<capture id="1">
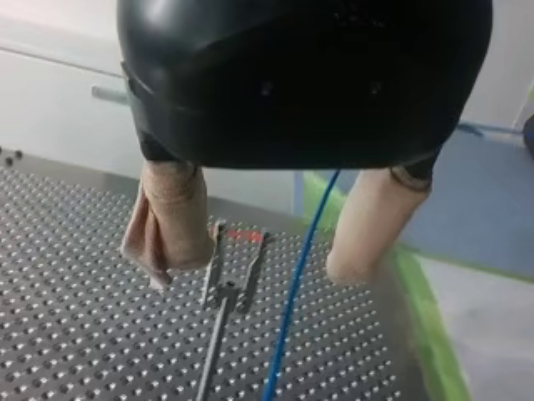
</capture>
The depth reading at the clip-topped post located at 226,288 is 32 centimeters.
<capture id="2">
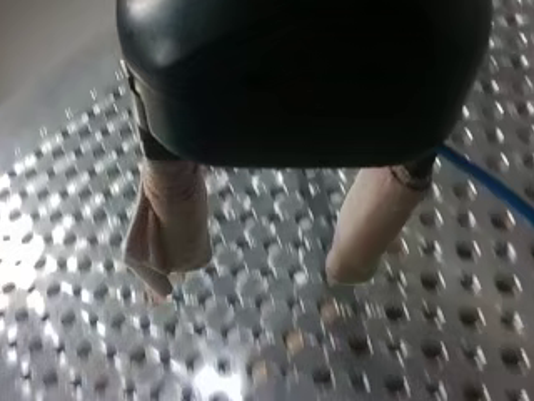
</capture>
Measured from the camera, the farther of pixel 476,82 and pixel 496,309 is pixel 476,82.
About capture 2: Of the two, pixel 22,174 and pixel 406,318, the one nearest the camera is pixel 406,318.
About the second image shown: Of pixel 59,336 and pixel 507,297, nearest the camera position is pixel 507,297.
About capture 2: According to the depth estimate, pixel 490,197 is 23 centimeters from the camera.
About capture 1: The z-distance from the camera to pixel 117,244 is 56 centimeters.
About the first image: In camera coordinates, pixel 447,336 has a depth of 58 centimeters.
